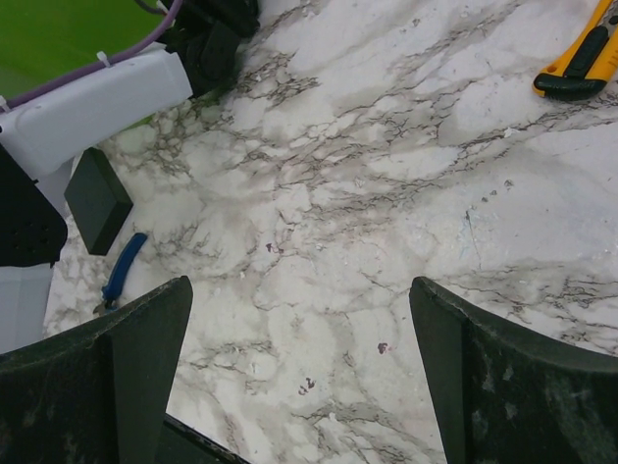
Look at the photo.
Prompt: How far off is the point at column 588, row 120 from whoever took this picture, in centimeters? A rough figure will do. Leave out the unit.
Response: 24

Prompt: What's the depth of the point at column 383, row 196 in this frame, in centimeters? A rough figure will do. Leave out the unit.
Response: 32

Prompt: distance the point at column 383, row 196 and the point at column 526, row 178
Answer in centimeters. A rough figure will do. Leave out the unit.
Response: 11

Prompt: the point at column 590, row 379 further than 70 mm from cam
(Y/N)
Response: N.

